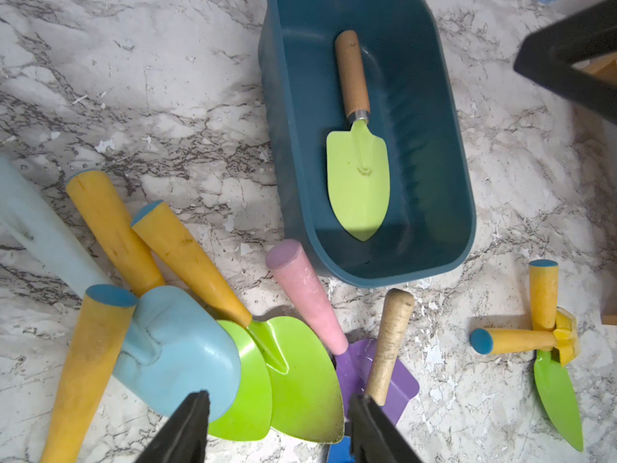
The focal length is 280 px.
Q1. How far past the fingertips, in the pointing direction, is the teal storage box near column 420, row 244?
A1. About 17.3 centimetres along the axis.

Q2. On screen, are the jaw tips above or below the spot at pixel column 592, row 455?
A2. In the shot, the jaw tips are above the spot at pixel column 592, row 455.

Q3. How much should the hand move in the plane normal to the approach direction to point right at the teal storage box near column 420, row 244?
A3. The gripper should go 13.5 centimetres right and 2.5 centimetres down.

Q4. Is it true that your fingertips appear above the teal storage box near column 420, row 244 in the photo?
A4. No.

